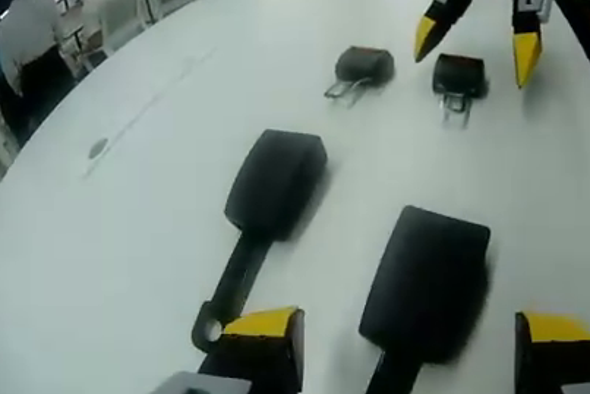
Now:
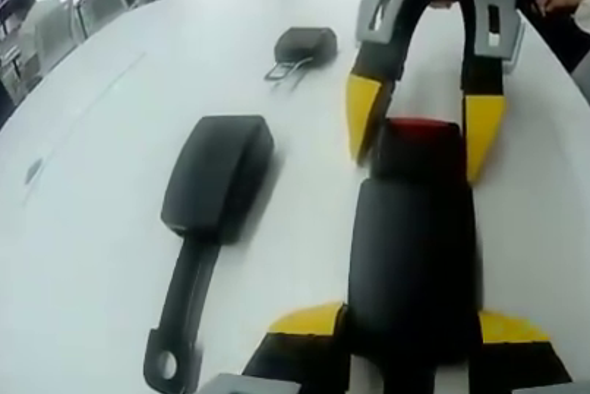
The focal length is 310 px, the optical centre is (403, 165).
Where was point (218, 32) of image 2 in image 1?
[285, 38]
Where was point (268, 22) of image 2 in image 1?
[333, 30]
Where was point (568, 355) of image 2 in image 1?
hidden
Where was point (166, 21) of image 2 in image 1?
[234, 18]
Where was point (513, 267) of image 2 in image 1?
[519, 294]
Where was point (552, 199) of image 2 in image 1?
[570, 236]
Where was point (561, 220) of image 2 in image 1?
[574, 257]
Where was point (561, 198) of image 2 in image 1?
[579, 236]
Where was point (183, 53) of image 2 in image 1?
[250, 55]
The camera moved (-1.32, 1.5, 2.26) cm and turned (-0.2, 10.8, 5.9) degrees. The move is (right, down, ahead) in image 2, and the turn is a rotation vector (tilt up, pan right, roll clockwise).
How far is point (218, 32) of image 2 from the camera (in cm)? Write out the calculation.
Same point in image 1: (285, 38)
Lens distortion: too large to triangulate
Depth by eye ≈ 34.3 cm
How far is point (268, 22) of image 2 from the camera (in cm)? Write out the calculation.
Same point in image 1: (333, 30)
Lens distortion: too large to triangulate
Depth by eye ≈ 35.5 cm
